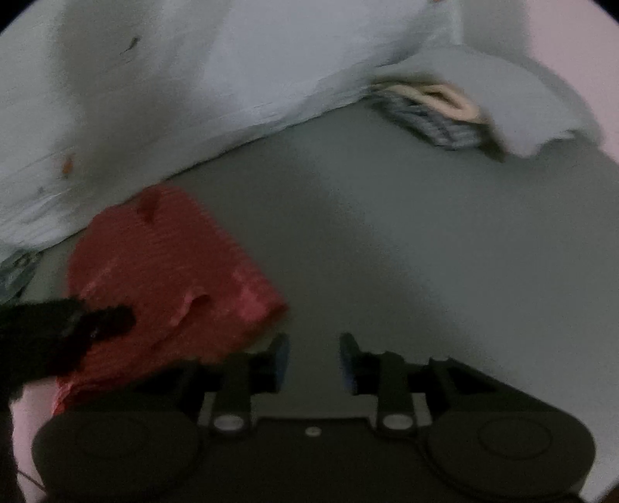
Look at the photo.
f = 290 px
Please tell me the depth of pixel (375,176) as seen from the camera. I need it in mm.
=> About 304 millimeters
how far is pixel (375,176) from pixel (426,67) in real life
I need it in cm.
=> About 20.1 centimeters
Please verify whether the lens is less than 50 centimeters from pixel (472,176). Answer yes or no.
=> Yes
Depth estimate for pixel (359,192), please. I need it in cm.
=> About 29.3 centimeters
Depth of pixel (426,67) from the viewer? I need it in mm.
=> About 309 millimeters
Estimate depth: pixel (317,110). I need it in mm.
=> About 454 millimeters
